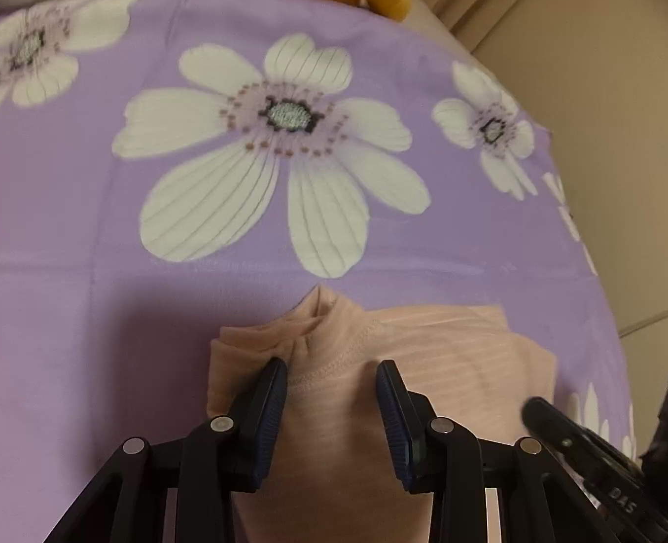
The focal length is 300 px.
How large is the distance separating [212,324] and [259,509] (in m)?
0.075

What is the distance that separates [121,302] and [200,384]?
47 mm

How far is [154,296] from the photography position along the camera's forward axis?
0.108m

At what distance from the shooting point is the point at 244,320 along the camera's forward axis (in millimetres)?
121

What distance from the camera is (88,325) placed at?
0.089 meters

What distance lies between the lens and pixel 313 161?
0.185 m

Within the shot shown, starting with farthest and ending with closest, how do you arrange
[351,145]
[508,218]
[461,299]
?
1. [508,218]
2. [351,145]
3. [461,299]

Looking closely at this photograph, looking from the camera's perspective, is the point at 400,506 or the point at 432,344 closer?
the point at 400,506

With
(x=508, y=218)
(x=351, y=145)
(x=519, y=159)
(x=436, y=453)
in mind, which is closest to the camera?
(x=436, y=453)

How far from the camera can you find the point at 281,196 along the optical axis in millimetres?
160

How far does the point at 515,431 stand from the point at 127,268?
0.229 m

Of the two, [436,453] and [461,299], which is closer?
[436,453]

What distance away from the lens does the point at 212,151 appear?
0.155m

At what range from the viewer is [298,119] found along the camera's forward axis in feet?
0.659

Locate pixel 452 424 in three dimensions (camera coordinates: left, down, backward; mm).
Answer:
(-34, 42, -73)

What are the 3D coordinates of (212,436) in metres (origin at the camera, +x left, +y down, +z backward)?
(0.031, 0.042, -0.065)

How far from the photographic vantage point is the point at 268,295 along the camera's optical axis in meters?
0.131

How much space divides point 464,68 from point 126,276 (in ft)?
1.374

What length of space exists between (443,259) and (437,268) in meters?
0.013

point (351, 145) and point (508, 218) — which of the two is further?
point (508, 218)

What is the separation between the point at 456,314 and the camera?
17.1 centimetres

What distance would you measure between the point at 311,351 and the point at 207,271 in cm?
5.6

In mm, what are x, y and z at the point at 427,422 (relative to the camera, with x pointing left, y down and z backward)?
(-27, 42, -75)
